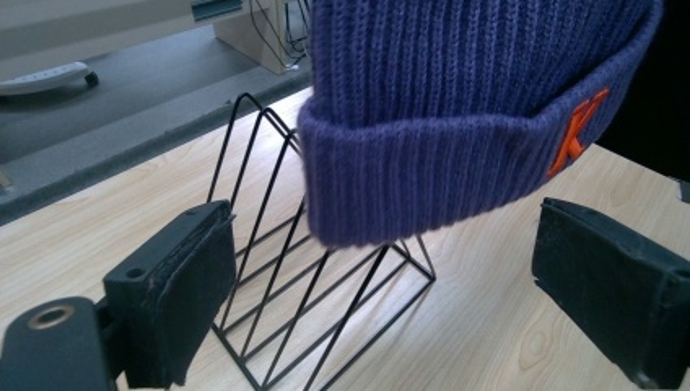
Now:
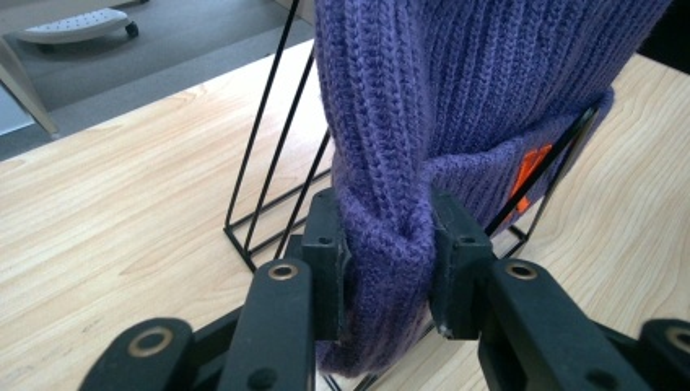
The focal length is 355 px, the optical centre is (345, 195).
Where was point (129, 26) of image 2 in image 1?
[88, 76]
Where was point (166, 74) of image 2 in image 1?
[127, 122]
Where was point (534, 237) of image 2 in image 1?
[440, 276]
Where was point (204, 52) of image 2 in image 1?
[165, 100]
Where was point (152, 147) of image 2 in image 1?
[119, 216]
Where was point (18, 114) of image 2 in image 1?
out of view
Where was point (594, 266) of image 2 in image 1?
[487, 297]
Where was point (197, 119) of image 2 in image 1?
[160, 188]
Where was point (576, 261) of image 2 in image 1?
[473, 294]
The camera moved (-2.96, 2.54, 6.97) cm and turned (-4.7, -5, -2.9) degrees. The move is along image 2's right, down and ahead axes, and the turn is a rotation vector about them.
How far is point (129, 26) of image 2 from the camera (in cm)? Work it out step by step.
In image 1: (88, 76)
Lens distortion: small
With the camera's turn undone = (88, 76) rotated by (4.7, 5, 2.9) degrees = (132, 39)
Shift in y = 39 − 26 = 13 px
Pixels from centre = 39 − 195 = -156 px
Depth = (focal length × move down − pixels from centre × move ahead) ÷ shift = (355 × 2.54 − (-156) × 6.97) ÷ 13 = (901.7 − (-1087.32)) ÷ 13 = 1989.02 ÷ 13 = 153.0 cm
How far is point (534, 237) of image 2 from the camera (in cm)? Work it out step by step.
In image 1: (440, 276)
Lens distortion: small
With the camera's turn undone = (440, 276) rotated by (4.7, 5, 2.9) degrees = (469, 253)
Shift in x = 469 − 534 = -65 px
Pixels from centre = 469 − 345 = 124 px
Depth = (focal length × move right − pixels from centre × move ahead) ÷ shift = (355 × (-2.96) − 124 × 6.97) ÷ (-65) = (-1050.8 − 864.28) ÷ (-65) = -1915.08 ÷ (-65) = 29.5 cm
